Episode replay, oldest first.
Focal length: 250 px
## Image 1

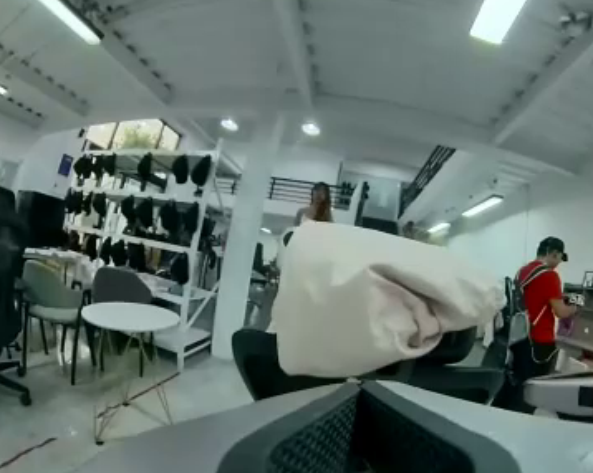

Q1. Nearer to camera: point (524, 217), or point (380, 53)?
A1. Point (380, 53).

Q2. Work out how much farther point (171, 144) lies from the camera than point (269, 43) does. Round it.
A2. 2.3 m.

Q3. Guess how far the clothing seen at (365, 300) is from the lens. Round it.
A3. 0.2 m.

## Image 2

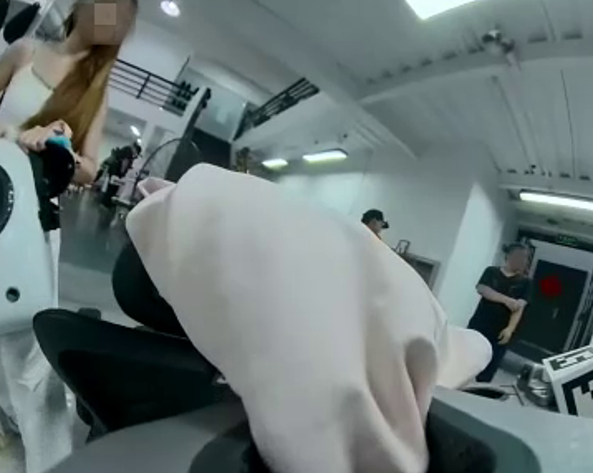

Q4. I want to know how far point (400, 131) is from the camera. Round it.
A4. 2.8 m.

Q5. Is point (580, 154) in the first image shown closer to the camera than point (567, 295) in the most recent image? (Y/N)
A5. Y.

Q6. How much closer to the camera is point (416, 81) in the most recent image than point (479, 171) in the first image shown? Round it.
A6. 0.9 m.

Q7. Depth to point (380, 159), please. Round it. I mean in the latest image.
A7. 3.6 m.

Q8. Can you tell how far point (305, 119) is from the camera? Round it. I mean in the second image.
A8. 3.7 m.

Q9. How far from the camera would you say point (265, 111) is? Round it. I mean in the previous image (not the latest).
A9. 2.7 m.

